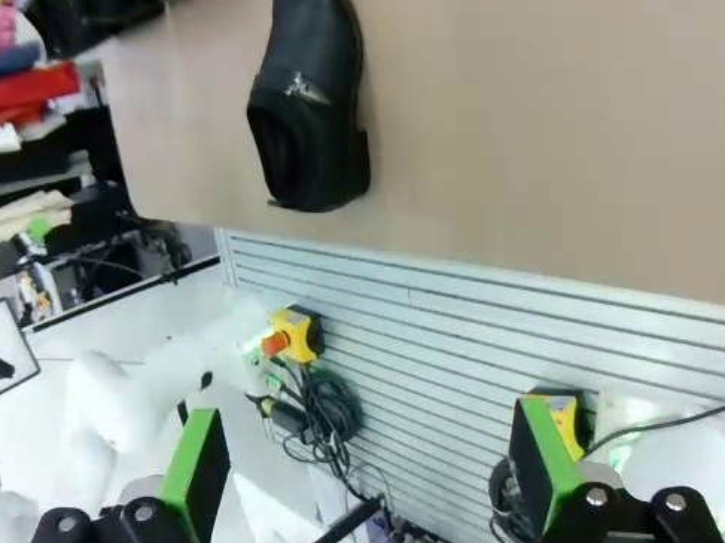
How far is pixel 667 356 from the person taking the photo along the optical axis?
1.707ft

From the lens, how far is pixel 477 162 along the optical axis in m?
0.457

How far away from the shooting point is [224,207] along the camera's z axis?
2.564 ft

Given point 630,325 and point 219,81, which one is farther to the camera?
point 219,81

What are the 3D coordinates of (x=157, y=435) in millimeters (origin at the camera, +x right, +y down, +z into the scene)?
(-351, 282, 852)

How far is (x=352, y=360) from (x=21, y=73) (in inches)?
65.88

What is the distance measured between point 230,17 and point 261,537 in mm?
1190

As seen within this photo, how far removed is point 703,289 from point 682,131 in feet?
0.391

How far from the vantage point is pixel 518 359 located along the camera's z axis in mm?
671

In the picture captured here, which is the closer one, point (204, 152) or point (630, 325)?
point (630, 325)

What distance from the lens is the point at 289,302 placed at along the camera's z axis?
1003 millimetres

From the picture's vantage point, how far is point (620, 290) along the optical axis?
53.8 centimetres

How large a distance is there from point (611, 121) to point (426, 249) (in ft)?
0.755

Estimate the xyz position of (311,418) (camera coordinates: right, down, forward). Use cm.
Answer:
(-9.8, 28.8, 102.3)

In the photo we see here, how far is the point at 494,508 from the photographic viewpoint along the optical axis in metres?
0.738

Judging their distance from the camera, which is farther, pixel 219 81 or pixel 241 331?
pixel 241 331

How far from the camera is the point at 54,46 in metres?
0.692

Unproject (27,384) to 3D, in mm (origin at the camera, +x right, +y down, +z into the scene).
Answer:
(-764, 263, 1051)

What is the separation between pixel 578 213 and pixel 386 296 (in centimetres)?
43.3

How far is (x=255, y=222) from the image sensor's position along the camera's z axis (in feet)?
2.414

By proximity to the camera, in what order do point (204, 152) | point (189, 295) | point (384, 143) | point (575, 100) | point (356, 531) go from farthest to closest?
point (189, 295) > point (356, 531) > point (204, 152) > point (384, 143) > point (575, 100)

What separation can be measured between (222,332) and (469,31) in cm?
74.3

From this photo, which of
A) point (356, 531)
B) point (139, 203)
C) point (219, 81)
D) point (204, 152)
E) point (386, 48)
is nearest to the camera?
point (386, 48)
